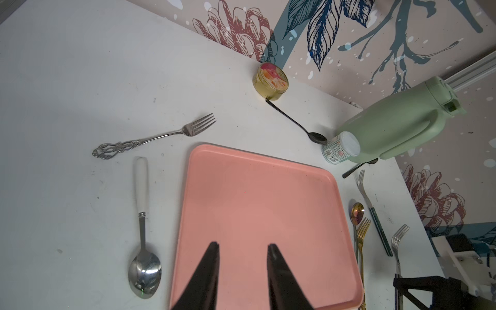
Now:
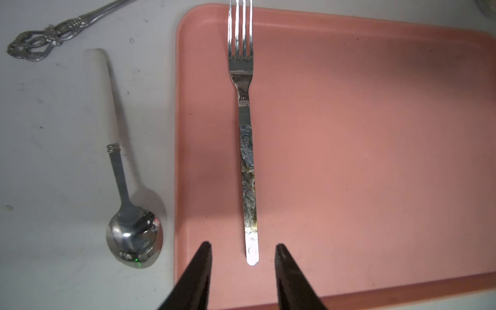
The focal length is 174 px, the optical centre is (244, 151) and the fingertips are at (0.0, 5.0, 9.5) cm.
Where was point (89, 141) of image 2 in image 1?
[127, 210]
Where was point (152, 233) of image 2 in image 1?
[157, 274]
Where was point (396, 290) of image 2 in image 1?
out of view
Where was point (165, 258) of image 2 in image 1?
[160, 293]
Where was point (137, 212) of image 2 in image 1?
[150, 256]
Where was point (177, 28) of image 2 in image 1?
[188, 152]
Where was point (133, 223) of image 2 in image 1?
[146, 263]
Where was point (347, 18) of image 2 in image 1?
[268, 156]
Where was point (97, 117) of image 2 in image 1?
[135, 195]
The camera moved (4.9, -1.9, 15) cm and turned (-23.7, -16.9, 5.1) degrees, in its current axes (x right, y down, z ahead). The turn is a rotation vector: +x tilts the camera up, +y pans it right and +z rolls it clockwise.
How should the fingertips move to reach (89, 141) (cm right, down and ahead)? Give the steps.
Same point in image 1: (127, 210)
Lens distortion: small
Without the rotation = (127, 210) rotated by (23.7, 16.9, -5.1) degrees = (197, 139)
Shift in x = 197 - 89 = 108 px
Pixels from centre = 197 - 244 = -47 px
Depth = (focal length * move right - pixels from centre * move ahead) / shift = (174 * 4.9 - (-47) * 15) / 108 = (852.6 - (-705)) / 108 = 1557.6 / 108 = 14.4 cm
Right of the camera = (x - centre x) * depth / focal length = (89 - 244) * 14.4 / 174 = -12.8 cm
Down from the camera = (y - centre y) * depth / focal length = (141 - 151) * 14.4 / 174 = -0.8 cm
Offset = (right, down, depth) - fingertips = (-12.8, -0.8, 14.4) - (0.0, 5.0, 9.5) = (-12.8, -5.8, 4.9) cm
Between the fingers? no
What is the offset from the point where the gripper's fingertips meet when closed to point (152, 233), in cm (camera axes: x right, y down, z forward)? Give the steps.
Same point in image 1: (157, 274)
Lens distortion: small
Without the rotation = (157, 274) rotated by (23.7, 16.9, -5.1) degrees = (229, 185)
Shift in x = 229 - 152 = 77 px
Pixels from centre = 229 - 244 = -15 px
Depth = (focal length * move right - pixels from centre * move ahead) / shift = (174 * 4.9 - (-15) * 15) / 77 = (852.6 - (-225)) / 77 = 1077.6 / 77 = 14.0 cm
Right of the camera: about -7.4 cm
Down from the camera: about 6.2 cm
Offset = (right, down, depth) - fingertips = (-7.4, 6.2, 14.0) - (0.0, 5.0, 9.5) = (-7.4, 1.2, 4.5) cm
Between the fingers? no
